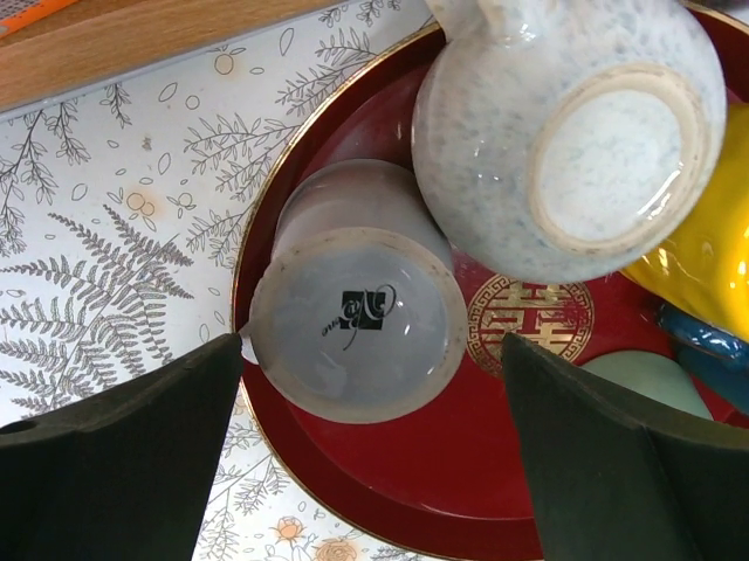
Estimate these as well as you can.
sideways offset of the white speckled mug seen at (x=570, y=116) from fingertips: Right 5.2 cm
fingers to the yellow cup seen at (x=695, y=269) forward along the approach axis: 2.6 cm
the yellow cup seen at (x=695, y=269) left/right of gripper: Right
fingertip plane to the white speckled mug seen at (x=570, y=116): 3.0 cm
